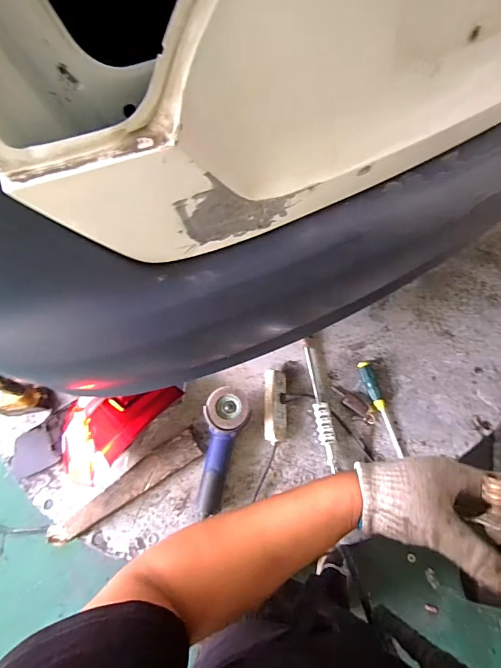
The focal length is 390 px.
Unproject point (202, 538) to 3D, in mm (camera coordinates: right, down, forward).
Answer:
(-45, 193, 364)

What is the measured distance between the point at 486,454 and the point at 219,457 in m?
1.08

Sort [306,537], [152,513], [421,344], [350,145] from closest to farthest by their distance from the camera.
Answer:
[306,537] < [350,145] < [152,513] < [421,344]

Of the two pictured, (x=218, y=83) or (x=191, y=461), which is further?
(x=191, y=461)

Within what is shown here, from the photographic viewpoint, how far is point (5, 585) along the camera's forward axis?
4.480 ft

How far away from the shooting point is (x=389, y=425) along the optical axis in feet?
3.13

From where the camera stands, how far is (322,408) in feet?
3.11

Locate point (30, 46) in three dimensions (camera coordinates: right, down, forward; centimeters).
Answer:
(-15.0, -19.6, 26.4)

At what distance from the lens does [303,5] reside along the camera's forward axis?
30.0cm

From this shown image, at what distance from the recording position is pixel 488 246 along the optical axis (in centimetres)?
116.8

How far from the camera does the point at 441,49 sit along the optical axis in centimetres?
38.5

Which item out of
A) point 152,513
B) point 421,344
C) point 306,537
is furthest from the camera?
point 421,344

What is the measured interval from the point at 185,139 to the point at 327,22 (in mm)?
159

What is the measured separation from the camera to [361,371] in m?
1.00

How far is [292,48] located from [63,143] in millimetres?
200

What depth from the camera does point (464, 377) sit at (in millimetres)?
1008

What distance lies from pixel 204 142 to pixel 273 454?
0.77 metres

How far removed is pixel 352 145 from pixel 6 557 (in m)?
1.68

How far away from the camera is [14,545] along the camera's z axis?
1371mm

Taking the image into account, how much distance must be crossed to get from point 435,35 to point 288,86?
0.17 metres

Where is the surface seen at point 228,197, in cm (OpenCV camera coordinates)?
(-2.1, -12.7, 36.2)

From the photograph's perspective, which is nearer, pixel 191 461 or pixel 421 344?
pixel 191 461

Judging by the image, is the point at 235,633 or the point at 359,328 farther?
the point at 359,328
